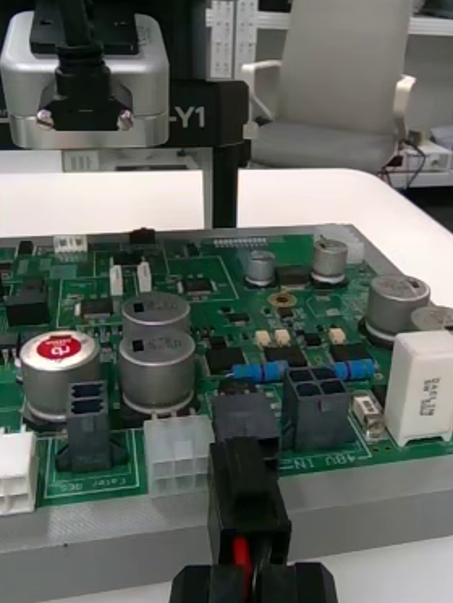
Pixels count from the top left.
Question: Do you think the point at (300,49) or the point at (424,353) is closer to the camera? Use a full sentence.
Answer: Of the point at (300,49) and the point at (424,353), the shallower in depth is the point at (424,353).

Question: Do you think the point at (343,42) or the point at (170,380) is closer to the camera? Use a full sentence.
Answer: Of the point at (343,42) and the point at (170,380), the shallower in depth is the point at (170,380).

Question: Do you think the point at (385,175) or the point at (264,288) is closer to the camera? Use a full sentence.
Answer: Of the point at (385,175) and the point at (264,288), the shallower in depth is the point at (264,288).

Question: i need the depth for the point at (280,110)
Measure in m. Use a full sentence.
Answer: The point at (280,110) appears at a camera distance of 2.20 metres.

Question: Estimate the real-world distance between the point at (264,288) and the point at (385,175). Measure in m. Use a full sentence.
Answer: Measured point to point, the point at (264,288) and the point at (385,175) are 2.68 metres apart.

Question: What's the 3D distance the point at (170,380) to the point at (343,42)? Measure in m. Use a full sentence.
Answer: A string stretched from the point at (170,380) to the point at (343,42) would measure 2.16 metres.

